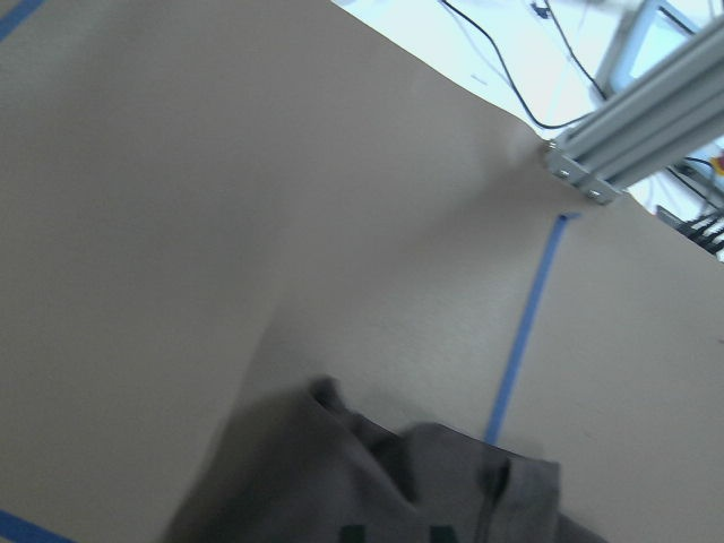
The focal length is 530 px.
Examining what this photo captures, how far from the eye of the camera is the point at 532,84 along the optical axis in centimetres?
62.7

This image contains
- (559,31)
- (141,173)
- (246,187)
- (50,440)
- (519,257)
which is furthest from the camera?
(559,31)

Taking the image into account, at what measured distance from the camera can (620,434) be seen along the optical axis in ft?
1.286

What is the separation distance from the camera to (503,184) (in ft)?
1.387

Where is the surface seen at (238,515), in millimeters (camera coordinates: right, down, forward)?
(-68, 132, 287)

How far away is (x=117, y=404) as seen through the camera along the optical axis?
0.283m

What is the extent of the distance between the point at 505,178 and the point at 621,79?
33.9cm

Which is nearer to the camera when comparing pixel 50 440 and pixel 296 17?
pixel 50 440

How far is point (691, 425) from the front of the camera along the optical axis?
41.9 centimetres

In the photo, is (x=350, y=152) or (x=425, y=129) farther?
(x=425, y=129)

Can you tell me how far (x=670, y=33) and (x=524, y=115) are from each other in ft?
0.948

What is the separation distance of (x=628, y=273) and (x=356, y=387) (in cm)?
26.3

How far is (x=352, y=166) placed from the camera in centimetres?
37.9

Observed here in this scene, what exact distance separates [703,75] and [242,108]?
295 mm

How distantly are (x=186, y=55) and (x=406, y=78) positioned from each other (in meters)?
0.168

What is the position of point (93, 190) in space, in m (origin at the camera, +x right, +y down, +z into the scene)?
(-0.159, -0.050, 0.311)

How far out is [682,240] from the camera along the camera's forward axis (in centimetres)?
48.0

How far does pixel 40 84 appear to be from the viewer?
12.56 inches

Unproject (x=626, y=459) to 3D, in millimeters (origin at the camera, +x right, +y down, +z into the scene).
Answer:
(194, 137, 387)

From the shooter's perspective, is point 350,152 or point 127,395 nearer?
point 127,395

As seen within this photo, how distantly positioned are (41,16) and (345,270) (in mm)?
252

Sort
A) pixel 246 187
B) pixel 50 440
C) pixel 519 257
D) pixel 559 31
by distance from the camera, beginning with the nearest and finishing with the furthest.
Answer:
pixel 50 440 → pixel 246 187 → pixel 519 257 → pixel 559 31

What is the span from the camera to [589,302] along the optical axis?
419 mm
